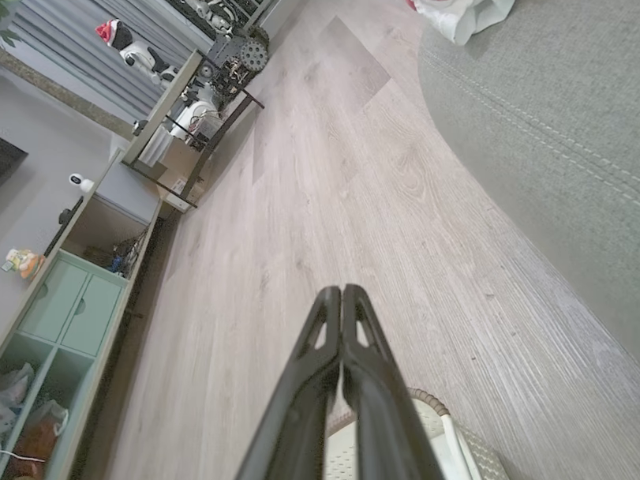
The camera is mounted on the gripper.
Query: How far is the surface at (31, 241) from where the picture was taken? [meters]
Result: 2.255
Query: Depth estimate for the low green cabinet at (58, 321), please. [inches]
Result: 62.2
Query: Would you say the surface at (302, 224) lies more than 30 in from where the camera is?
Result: yes
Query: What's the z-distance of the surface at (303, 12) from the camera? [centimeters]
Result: 300.1
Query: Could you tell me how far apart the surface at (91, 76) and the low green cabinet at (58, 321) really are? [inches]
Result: 106.1
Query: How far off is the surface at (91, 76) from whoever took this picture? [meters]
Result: 3.423
